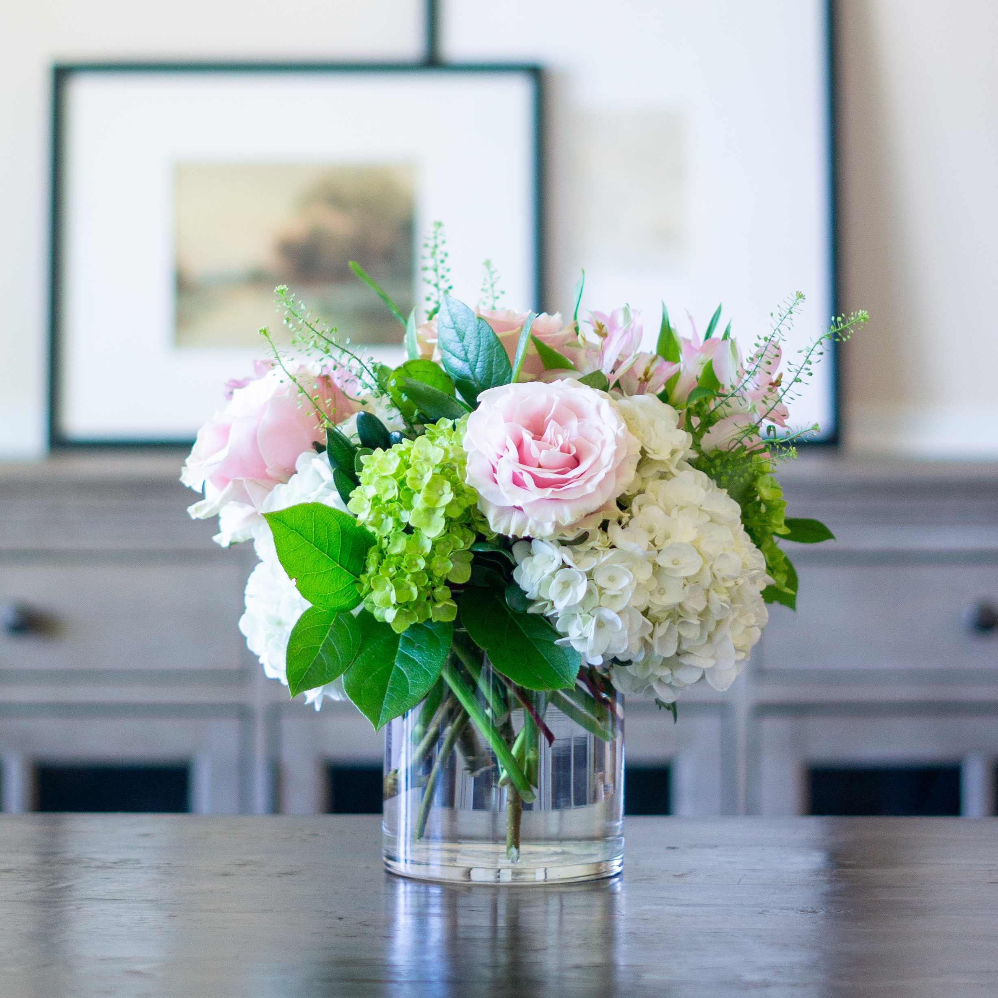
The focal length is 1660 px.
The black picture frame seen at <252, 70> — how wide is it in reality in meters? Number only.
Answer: 0.5
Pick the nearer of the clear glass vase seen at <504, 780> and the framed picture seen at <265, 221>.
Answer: clear glass vase
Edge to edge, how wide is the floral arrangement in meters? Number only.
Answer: 0.3
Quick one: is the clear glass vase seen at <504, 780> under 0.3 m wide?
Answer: yes
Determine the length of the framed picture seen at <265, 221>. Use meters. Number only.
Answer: 0.5
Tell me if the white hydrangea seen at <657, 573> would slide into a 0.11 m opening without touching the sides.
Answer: no
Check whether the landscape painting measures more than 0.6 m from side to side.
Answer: no
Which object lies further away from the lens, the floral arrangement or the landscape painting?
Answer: landscape painting
